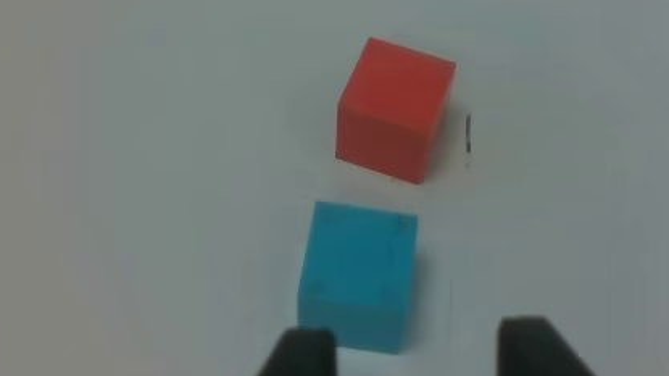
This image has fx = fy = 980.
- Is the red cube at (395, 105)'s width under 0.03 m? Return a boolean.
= False
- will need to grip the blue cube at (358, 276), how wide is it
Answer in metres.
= 0.042
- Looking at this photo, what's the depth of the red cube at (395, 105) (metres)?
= 0.401
